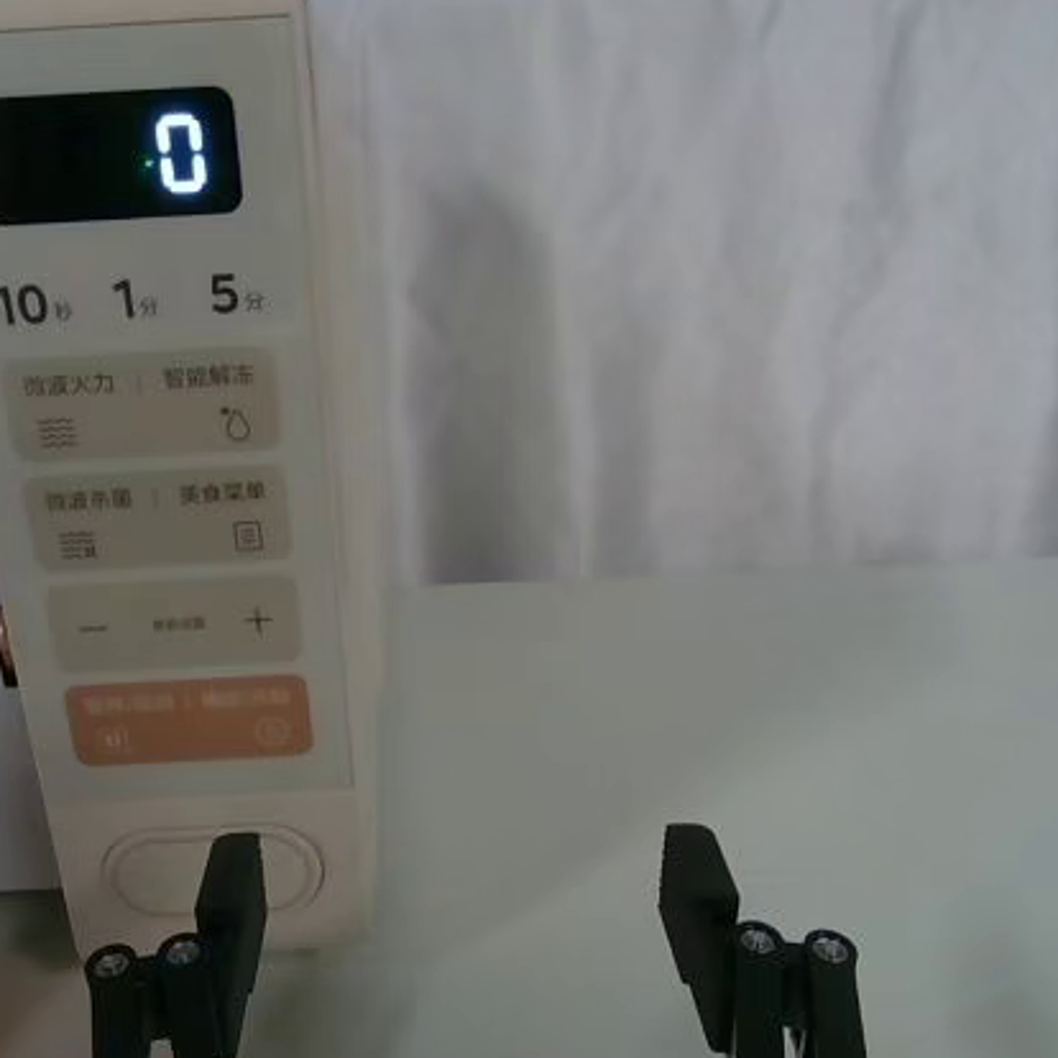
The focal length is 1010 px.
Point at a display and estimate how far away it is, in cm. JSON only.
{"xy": [129, 154], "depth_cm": 19.9}
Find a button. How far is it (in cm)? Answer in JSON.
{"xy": [152, 870], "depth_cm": 26.2}
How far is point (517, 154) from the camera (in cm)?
52.5
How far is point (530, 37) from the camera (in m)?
0.505
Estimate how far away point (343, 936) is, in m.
0.276
